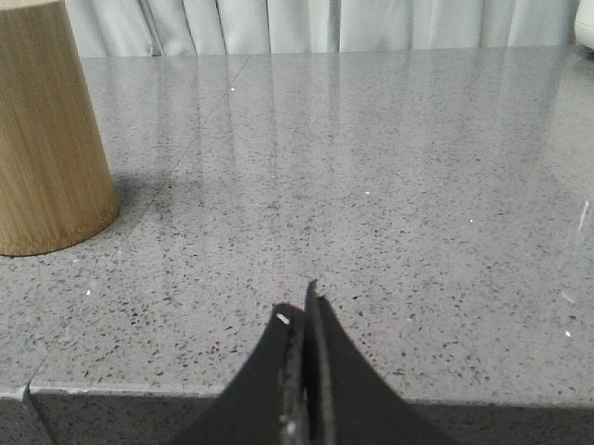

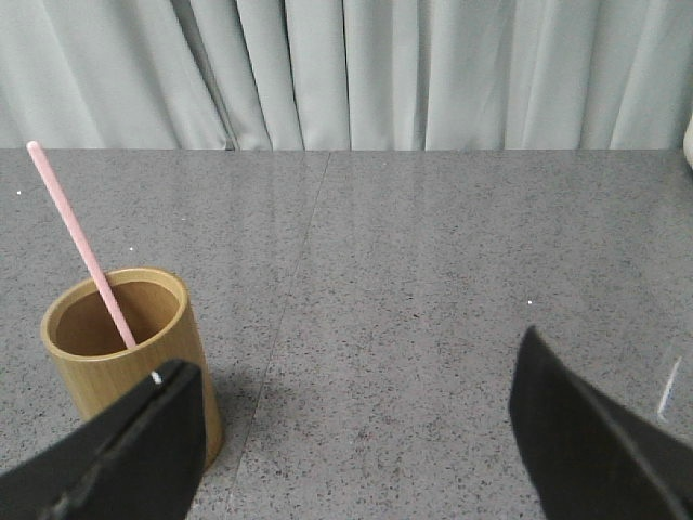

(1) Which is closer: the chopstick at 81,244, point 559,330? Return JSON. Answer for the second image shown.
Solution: {"estimate": "chopstick at 81,244"}
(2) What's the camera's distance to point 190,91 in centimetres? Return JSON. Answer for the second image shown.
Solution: {"estimate_cm": 77.0}
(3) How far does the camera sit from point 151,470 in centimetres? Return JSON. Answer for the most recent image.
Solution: {"estimate_cm": 9.0}
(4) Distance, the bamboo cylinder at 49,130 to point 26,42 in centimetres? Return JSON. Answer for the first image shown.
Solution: {"estimate_cm": 4.3}
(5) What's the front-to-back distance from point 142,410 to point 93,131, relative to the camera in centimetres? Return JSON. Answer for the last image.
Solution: {"estimate_cm": 73.5}
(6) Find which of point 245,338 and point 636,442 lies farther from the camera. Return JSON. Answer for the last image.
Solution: {"estimate": "point 245,338"}
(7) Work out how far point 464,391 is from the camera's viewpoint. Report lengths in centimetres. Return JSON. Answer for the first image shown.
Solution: {"estimate_cm": 17.6}
